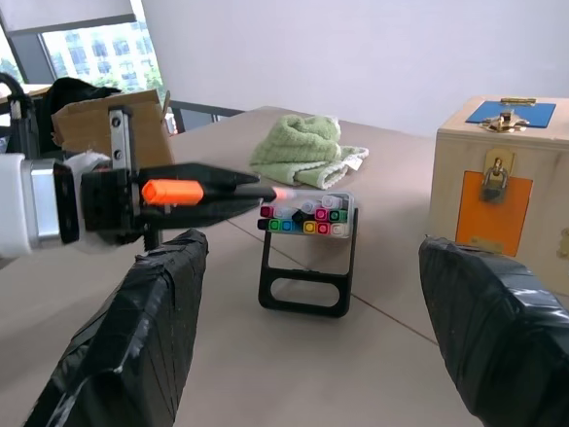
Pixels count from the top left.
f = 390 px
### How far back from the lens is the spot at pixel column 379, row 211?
462 millimeters

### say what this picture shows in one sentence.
a robot gripper is holding a marker with an orange end near a holder of colorful markers on a table, with a towel and a padlocked wooden box nearby.

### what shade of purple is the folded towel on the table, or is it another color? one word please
green

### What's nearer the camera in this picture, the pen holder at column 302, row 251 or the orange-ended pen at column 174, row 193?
The orange-ended pen

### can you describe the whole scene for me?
a robot gripper holds an orange-ended marker above a table, near a black-framed holder full of colorful markers. a green towel lies behind the holder, and a wooden box with a padlock and an orange panel sits on the right. a cardboard box and a window are in the background on the left, and two black-wrapped fingers show at the bottom edges.

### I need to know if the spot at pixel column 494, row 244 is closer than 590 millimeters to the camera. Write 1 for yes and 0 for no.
1

